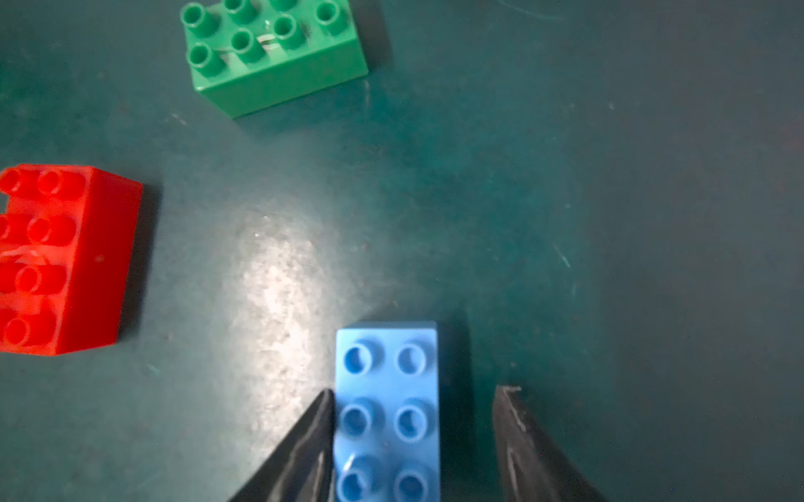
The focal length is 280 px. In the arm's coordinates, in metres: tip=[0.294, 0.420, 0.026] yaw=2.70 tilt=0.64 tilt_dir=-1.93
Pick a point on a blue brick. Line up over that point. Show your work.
Blue brick: at (386, 354)
Going straight down, the gripper lands at: (406, 408)
Error right in the image ≈ -0.006 m
Error up in the image ≈ 0.017 m
Image right, in the arm's axes = (cos(yaw), sin(yaw)) = (cos(2.70), sin(2.70)) = (-0.904, 0.427)
Image up, in the arm's axes = (-sin(yaw), cos(yaw)) = (-0.427, -0.904)
Move = error right × image right + error up × image up = -0.006 × (-0.904, 0.427) + 0.017 × (-0.427, -0.904) = (-0.002, -0.018) m
Goal = tip + move = (0.294, 0.420) + (-0.002, -0.018) = (0.292, 0.402) m
Length of the move = √((-0.002)² + (-0.018)²) = 0.018 m
Lined up before moving (within 0.02 m)? 0.018 < 0.02, so yes
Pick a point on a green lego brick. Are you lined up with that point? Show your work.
Green lego brick: at (269, 51)
Going straight down, the gripper lands at: (406, 408)
Error right in the image ≈ -0.054 m
Error up in the image ≈ 0.121 m
Image right, in the arm's axes = (cos(yaw), sin(yaw)) = (cos(2.70), sin(2.70)) = (-0.904, 0.427)
Image up, in the arm's axes = (-sin(yaw), cos(yaw)) = (-0.427, -0.904)
Move = error right × image right + error up × image up = -0.054 × (-0.904, 0.427) + 0.121 × (-0.427, -0.904) = (-0.003, -0.132) m
Goal = tip + move = (0.294, 0.420) + (-0.003, -0.132) = (0.291, 0.288) m
Length of the move = √((-0.003)² + (-0.132)²) = 0.132 m
Lined up (within 0.02 m)? 0.132 ≥ 0.02, so no
